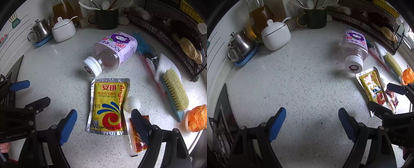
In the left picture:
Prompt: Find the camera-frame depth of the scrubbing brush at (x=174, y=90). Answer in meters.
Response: approximately 0.108 m

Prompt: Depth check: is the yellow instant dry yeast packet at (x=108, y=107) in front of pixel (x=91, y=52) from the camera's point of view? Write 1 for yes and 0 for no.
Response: 1

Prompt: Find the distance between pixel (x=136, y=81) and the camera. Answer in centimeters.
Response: approximately 15.4 cm

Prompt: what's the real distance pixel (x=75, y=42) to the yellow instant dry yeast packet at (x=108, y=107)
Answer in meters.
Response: approximately 0.224 m

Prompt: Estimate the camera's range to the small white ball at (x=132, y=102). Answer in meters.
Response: approximately 0.126 m

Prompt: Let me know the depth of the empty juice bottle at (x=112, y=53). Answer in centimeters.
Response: approximately 13.1 cm

